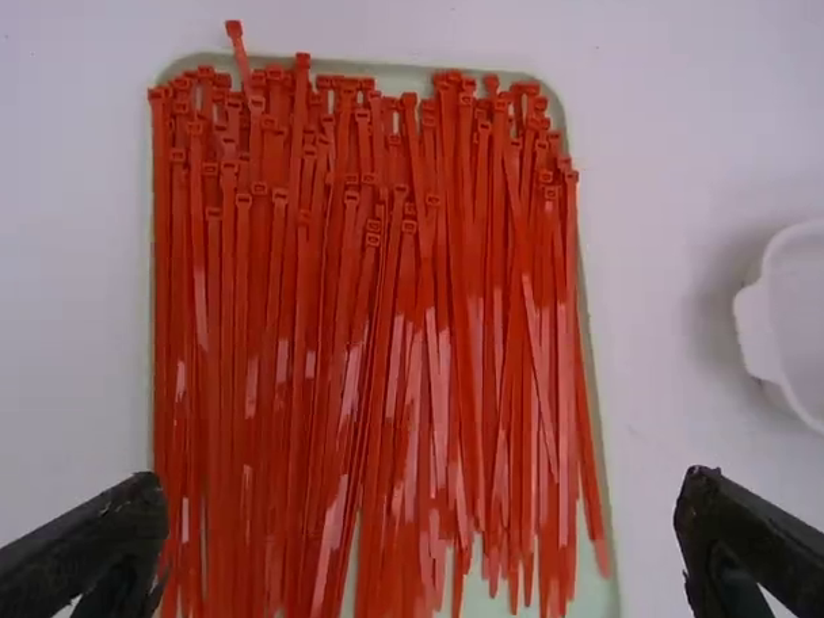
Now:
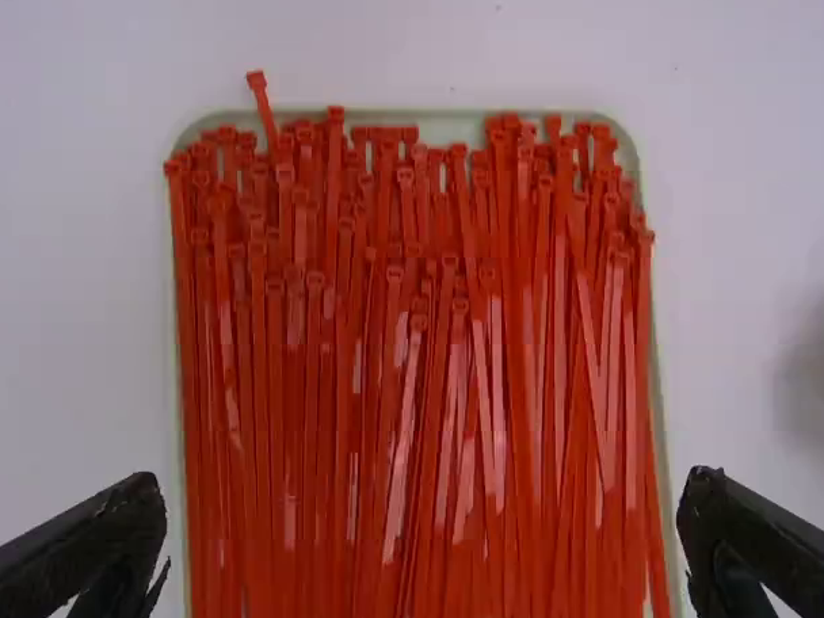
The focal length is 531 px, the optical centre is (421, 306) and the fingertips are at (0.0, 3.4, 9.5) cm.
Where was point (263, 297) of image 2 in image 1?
[233, 208]
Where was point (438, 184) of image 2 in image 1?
[391, 127]
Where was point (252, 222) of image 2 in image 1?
[225, 145]
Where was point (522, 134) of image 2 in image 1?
[463, 87]
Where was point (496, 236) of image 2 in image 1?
[442, 171]
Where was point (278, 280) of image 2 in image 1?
[247, 195]
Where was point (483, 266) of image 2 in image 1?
[430, 194]
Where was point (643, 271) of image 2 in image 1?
[569, 203]
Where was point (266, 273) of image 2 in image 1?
[236, 188]
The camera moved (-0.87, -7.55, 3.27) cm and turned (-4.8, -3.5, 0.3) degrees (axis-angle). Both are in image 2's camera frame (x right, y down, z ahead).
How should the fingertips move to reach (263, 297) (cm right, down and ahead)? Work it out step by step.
In image 1: (233, 208)
Lens distortion: small
Without the rotation = (233, 208) rotated by (4.8, 3.5, -0.3) degrees = (265, 164)
Shift in y = 164 - 297 = -133 px
Pixels from centre = 164 - 306 = -142 px
Depth = (focal length * move down - pixels from centre * move ahead) / shift = (531 * (-7.55) - (-142) * 3.27) / (-133) = (-4009.05 - (-464.34)) / (-133) = -3544.71 / (-133) = 26.7 cm
Right of the camera = (x - centre x) * depth / focal length = (263 - 421) * 26.7 / 531 = -7.9 cm
Down from the camera = (y - centre y) * depth / focal length = (297 - 306) * 26.7 / 531 = -0.5 cm
Offset = (right, down, depth) - fingertips = (-7.9, -0.5, 26.7) - (0.0, 3.4, 9.5) = (-7.9, -3.9, 17.2) cm
Between the fingers? no
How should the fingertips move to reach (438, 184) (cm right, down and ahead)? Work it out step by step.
In image 1: (391, 127)
Lens distortion: small
Without the rotation = (391, 127) rotated by (4.8, 3.5, -0.3) degrees = (422, 76)
Shift in y = 76 - 184 = -108 px
Pixels from centre = 76 - 306 = -230 px
Depth = (focal length * move down - pixels from centre * move ahead) / shift = (531 * (-7.55) - (-230) * 3.27) / (-108) = (-4009.05 - (-752.1)) / (-108) = -3256.95 / (-108) = 30.2 cm
Right of the camera = (x - centre x) * depth / focal length = (438 - 421) * 30.2 / 531 = 1.0 cm
Down from the camera = (y - centre y) * depth / focal length = (184 - 306) * 30.2 / 531 = -6.9 cm
Offset = (right, down, depth) - fingertips = (1.0, -6.9, 30.2) - (0.0, 3.4, 9.5) = (1.0, -10.3, 20.7) cm
Between the fingers? no
